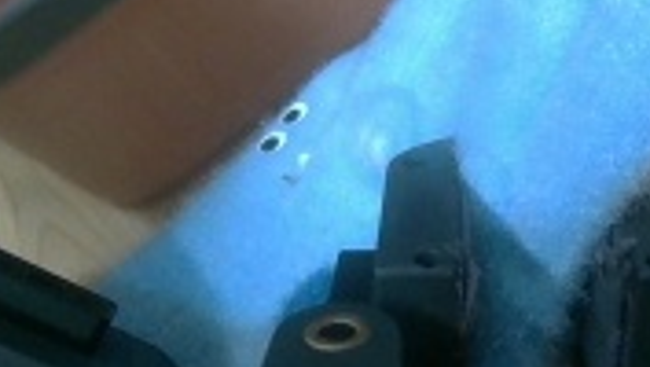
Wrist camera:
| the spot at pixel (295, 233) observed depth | 103 millimeters |
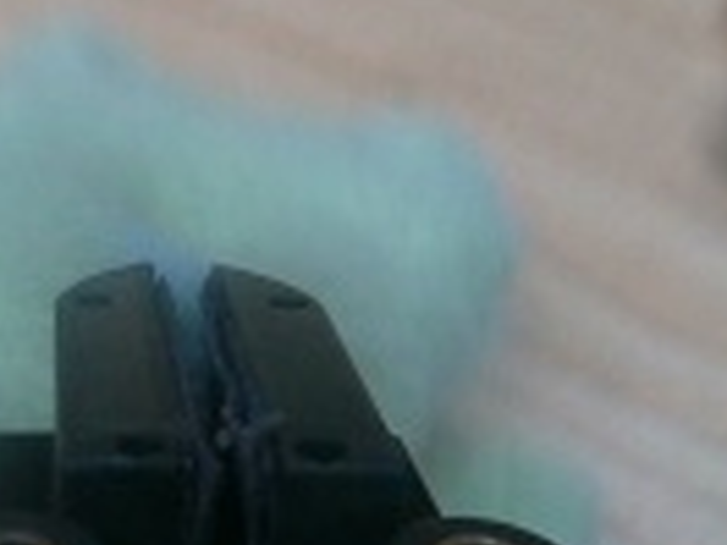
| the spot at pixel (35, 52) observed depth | 159 millimeters |
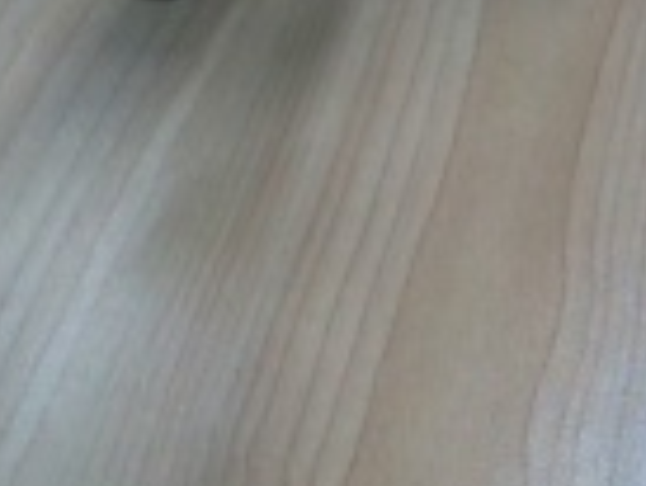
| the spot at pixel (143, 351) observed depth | 139 millimeters |
